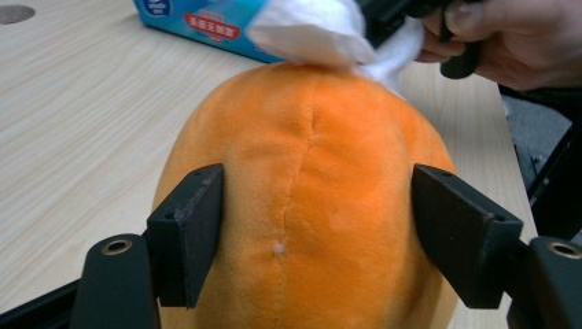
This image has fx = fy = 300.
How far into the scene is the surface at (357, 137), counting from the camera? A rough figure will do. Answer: roughly 8 centimeters
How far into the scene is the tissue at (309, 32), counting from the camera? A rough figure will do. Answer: roughly 10 centimeters
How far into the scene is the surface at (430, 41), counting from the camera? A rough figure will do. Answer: roughly 18 centimeters
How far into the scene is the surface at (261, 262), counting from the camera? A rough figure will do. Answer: roughly 7 centimeters
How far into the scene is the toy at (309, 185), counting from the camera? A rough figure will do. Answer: roughly 8 centimeters
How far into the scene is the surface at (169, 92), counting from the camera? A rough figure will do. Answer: roughly 25 centimeters
